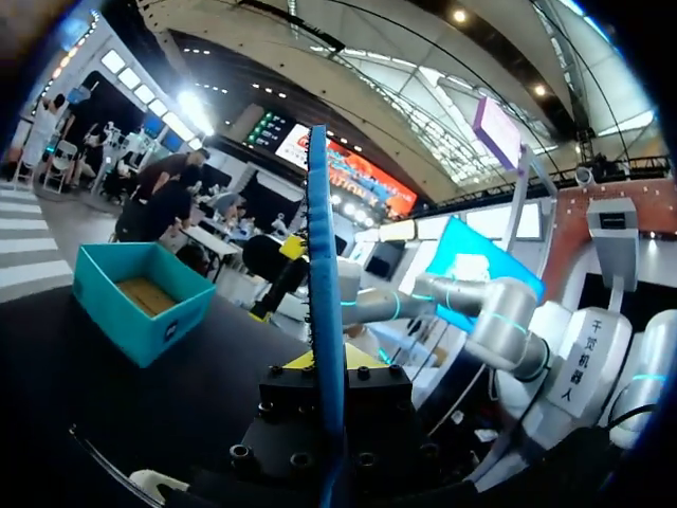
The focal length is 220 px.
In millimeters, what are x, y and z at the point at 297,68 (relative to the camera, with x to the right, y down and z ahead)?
(-955, -4721, 3971)

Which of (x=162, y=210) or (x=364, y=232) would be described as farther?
(x=364, y=232)

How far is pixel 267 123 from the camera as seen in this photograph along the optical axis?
5813mm

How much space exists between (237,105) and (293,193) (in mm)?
3587

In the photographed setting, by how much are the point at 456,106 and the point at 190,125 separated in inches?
279.93

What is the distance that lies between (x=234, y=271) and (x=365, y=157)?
5.387 m

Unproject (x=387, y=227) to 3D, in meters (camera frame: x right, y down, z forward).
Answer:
(1.474, -0.928, 6.287)

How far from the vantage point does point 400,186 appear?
6.469 metres

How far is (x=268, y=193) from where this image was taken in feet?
20.649

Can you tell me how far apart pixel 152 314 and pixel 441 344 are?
11.053ft

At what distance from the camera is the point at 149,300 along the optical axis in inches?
20.09

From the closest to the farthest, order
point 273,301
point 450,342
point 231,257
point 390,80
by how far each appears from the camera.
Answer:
1. point 273,301
2. point 231,257
3. point 450,342
4. point 390,80

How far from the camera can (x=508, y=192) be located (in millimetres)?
3660

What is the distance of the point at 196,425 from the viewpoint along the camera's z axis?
0.881 ft

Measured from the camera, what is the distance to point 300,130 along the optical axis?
19.695 feet

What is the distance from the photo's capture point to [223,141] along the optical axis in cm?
578.6

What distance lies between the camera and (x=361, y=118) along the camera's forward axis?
187.83 inches

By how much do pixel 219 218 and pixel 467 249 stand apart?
320.7cm

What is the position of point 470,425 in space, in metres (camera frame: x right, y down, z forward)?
(1.174, 1.463, 1.285)

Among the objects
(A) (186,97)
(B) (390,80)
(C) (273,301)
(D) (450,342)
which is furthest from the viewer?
(A) (186,97)

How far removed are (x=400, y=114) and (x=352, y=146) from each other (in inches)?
74.14

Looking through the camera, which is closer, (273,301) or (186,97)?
(273,301)

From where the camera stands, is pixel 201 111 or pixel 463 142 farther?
pixel 201 111
